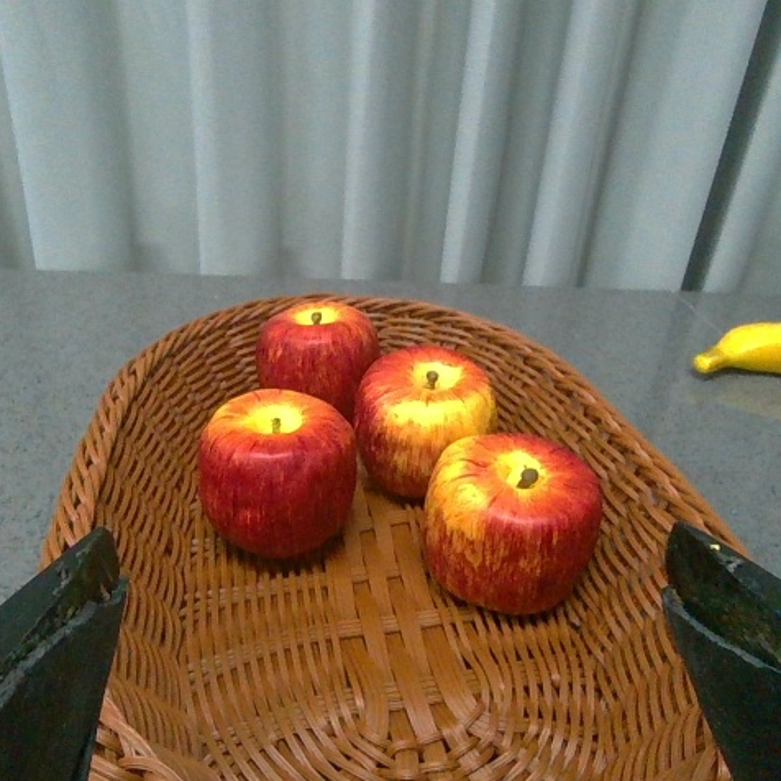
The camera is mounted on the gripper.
* **the apple basket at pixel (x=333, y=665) distance (gripper tips):** 16.6 cm
